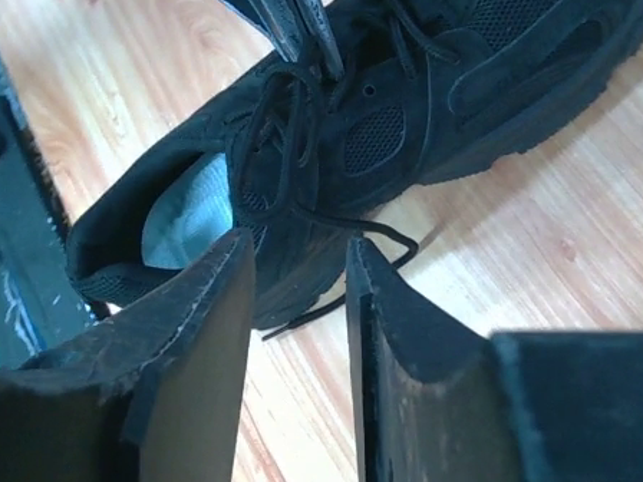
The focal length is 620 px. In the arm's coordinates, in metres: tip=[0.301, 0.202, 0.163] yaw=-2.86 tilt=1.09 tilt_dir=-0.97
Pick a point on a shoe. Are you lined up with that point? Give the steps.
Shoe: at (491, 20)
Where the gripper would land, going straight down: (486, 246)
Gap right in the picture ≈ 0.026 m
Gap up in the picture ≈ 0.077 m
Picture right, in the arm's axes = (cos(yaw), sin(yaw)) = (cos(-2.86), sin(-2.86)) = (-0.961, -0.278)
Picture up, in the arm's axes = (-sin(yaw), cos(yaw)) = (0.278, -0.961)
Move = gap right * picture right + gap up * picture up = 0.026 * (-0.961, -0.278) + 0.077 * (0.278, -0.961) = (-0.004, -0.081) m
New position = tip + move = (0.301, 0.202) + (-0.004, -0.081) = (0.297, 0.121) m
Distance to move = sqrt((-0.004)^2 + (-0.081)^2) = 0.081 m
Lined up (within 0.02 m)? 0.081 >= 0.02, so no
